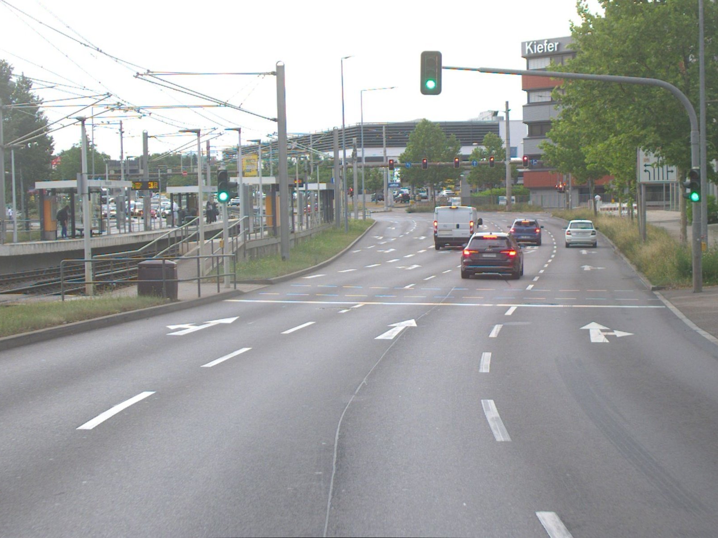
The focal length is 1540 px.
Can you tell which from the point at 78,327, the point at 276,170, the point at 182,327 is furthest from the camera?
the point at 276,170

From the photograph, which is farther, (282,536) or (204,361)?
(204,361)

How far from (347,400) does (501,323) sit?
13.3 metres

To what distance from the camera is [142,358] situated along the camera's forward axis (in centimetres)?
1948

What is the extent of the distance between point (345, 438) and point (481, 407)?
8.38 feet

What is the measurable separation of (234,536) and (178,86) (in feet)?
162

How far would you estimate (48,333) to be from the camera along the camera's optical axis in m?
21.6

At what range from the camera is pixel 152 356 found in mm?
19406

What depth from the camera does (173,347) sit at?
69.0 ft

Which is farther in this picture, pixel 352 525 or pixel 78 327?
pixel 78 327

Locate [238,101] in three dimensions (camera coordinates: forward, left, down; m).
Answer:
(57.16, 4.49, -6.20)

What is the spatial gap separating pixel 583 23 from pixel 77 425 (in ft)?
124

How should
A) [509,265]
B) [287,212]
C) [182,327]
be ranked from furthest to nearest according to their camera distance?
1. [287,212]
2. [509,265]
3. [182,327]

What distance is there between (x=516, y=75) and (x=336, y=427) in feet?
84.4

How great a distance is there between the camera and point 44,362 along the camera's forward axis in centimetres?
1864

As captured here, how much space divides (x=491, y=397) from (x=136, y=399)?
3.47 meters

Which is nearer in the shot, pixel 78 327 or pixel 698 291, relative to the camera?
pixel 78 327

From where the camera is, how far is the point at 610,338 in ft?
78.0

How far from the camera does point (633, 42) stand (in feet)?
159

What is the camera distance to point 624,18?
1901 inches

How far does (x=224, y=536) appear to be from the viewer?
794 centimetres

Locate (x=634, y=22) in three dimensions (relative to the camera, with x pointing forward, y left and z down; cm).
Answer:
(4644, -828, -738)

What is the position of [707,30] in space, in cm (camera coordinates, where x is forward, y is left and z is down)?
(4583, -1033, -705)
